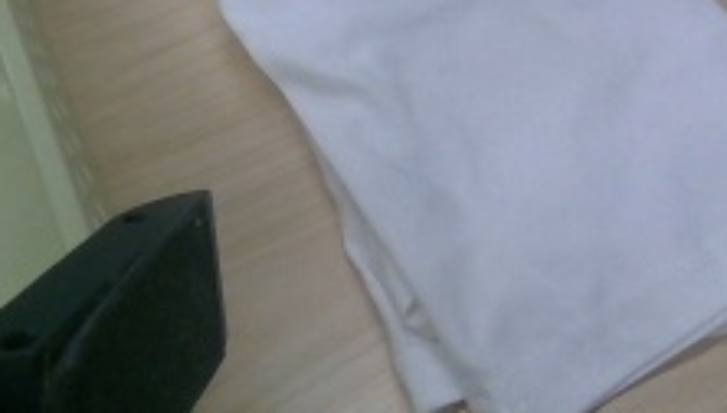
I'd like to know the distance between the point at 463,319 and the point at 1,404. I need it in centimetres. 15.0 cm
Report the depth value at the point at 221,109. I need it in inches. 10.5 in
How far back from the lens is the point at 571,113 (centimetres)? 24.1 cm
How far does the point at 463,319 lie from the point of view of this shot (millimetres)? 203 mm
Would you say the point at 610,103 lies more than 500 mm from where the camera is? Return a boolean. False
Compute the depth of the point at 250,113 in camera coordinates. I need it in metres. 0.266 m
